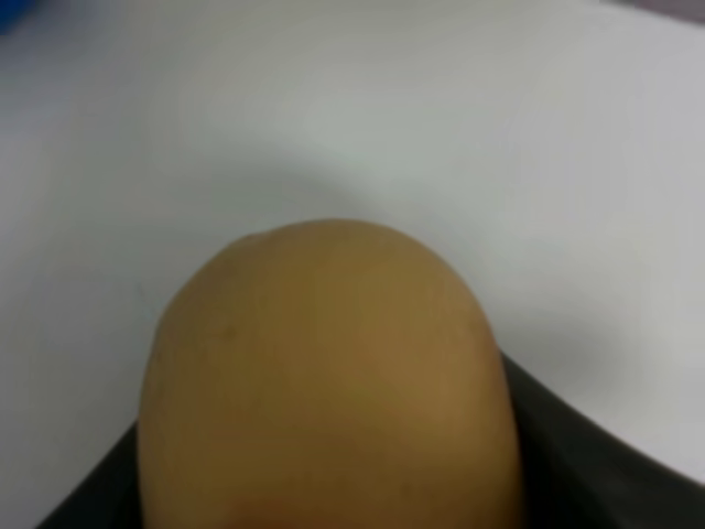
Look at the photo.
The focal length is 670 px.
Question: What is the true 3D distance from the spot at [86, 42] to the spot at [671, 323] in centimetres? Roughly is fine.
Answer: Close to 16cm.

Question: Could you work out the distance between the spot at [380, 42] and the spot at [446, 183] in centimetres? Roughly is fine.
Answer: Estimated: 4cm.

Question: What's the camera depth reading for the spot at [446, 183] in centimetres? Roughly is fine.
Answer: That's 17cm.

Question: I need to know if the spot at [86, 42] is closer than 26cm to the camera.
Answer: Yes.

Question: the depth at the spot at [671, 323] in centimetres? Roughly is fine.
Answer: 16cm from the camera.

